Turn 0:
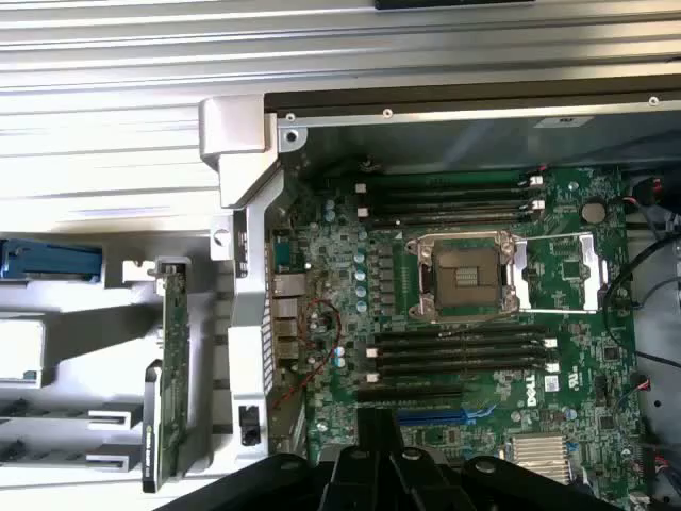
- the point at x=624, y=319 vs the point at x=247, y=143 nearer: The point at x=247, y=143.
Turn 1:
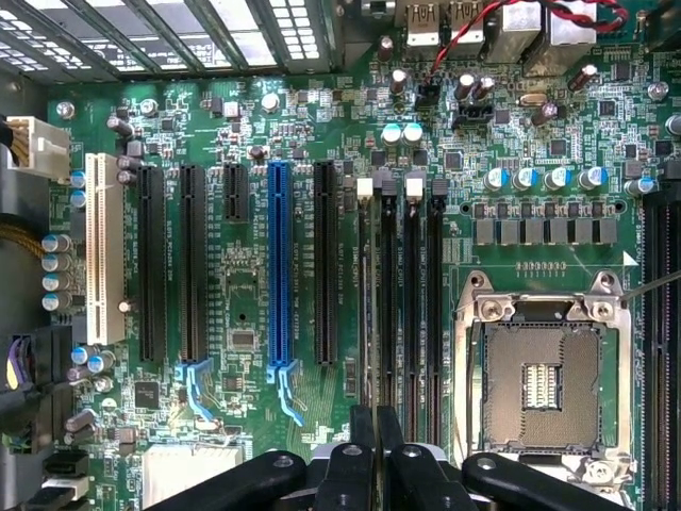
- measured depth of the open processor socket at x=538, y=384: 18.5 centimetres.
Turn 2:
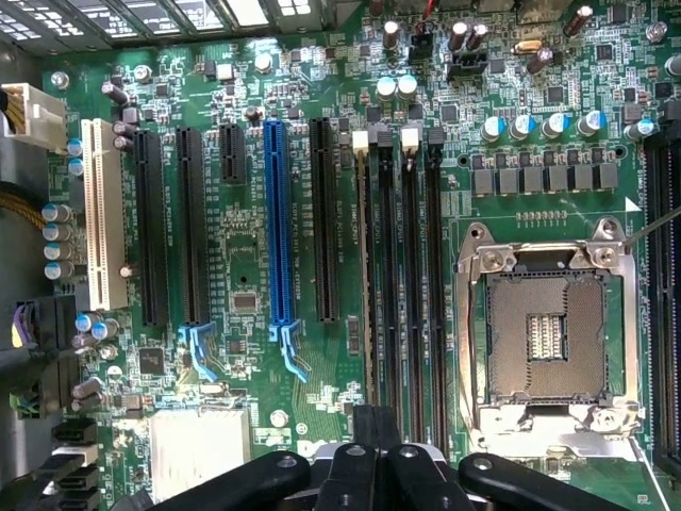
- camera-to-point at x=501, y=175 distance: 17.9 centimetres.
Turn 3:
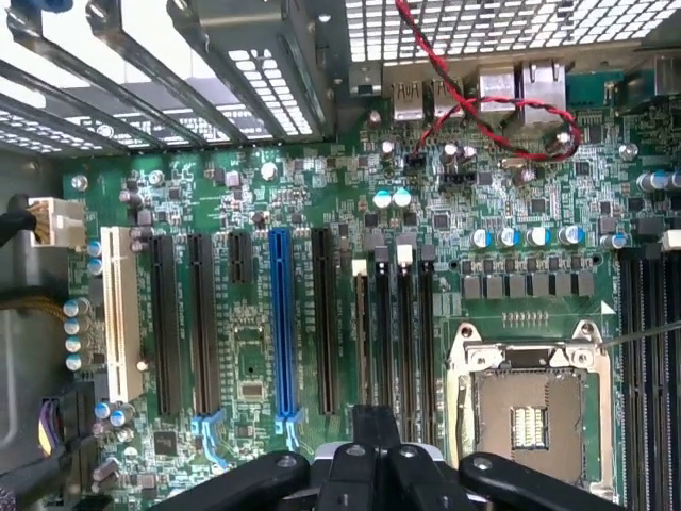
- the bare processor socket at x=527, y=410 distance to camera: 20.0 centimetres.
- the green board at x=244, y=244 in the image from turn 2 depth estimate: 19.6 centimetres.
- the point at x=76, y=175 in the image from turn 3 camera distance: 21.7 centimetres.
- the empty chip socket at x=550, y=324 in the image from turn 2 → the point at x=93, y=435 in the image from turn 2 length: 22.1 centimetres.
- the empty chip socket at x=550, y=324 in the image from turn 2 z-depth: 18.4 centimetres.
